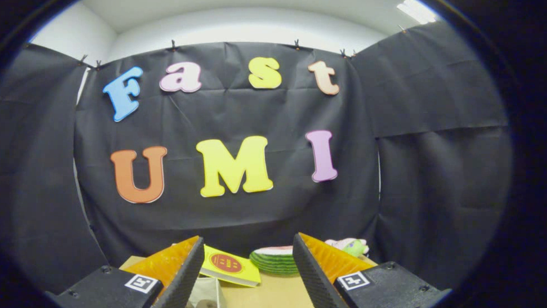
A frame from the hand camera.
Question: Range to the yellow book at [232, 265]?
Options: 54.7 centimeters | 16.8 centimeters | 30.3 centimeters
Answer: 54.7 centimeters

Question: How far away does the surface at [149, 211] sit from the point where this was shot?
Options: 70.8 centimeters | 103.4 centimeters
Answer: 70.8 centimeters

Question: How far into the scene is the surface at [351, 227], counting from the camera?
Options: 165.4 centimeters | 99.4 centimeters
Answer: 99.4 centimeters

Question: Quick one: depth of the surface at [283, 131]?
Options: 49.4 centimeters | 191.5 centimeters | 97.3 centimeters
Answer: 97.3 centimeters

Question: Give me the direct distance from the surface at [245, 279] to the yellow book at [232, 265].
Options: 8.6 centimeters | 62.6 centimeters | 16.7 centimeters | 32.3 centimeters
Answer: 8.6 centimeters

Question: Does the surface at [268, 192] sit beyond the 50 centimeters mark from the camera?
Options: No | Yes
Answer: Yes

